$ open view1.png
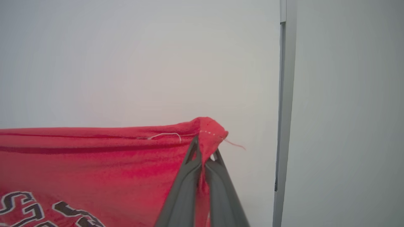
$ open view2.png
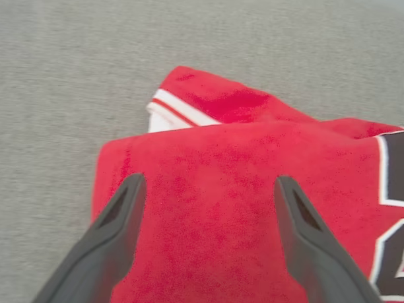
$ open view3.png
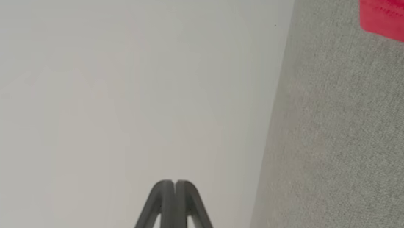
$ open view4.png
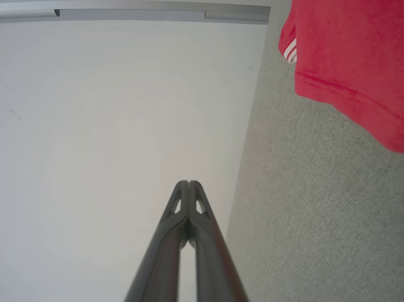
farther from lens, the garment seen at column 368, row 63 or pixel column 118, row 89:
Pixel column 118, row 89.
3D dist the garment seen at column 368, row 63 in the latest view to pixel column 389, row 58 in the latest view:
1.3 centimeters.
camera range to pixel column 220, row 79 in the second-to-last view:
62.8 centimeters.
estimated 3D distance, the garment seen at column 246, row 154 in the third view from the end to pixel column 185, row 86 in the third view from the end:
7.0 centimeters.
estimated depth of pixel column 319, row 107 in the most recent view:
19.9 centimeters.
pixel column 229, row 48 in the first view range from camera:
38.0 centimeters.
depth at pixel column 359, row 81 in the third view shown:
24.1 centimeters.
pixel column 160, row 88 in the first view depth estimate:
40.0 centimeters.
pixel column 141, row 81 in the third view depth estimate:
60.7 centimeters.
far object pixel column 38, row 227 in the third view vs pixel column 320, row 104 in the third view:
Pixel column 38, row 227 in the third view.
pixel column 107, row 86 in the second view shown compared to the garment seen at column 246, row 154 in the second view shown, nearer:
The garment seen at column 246, row 154 in the second view shown.
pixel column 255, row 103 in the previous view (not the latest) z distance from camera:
65.4 centimeters.
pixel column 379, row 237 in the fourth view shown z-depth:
14.2 centimeters.
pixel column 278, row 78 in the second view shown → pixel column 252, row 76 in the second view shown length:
2.2 centimeters.
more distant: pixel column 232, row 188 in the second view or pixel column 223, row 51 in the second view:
Pixel column 223, row 51 in the second view.
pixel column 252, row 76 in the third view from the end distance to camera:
25.8 centimeters.
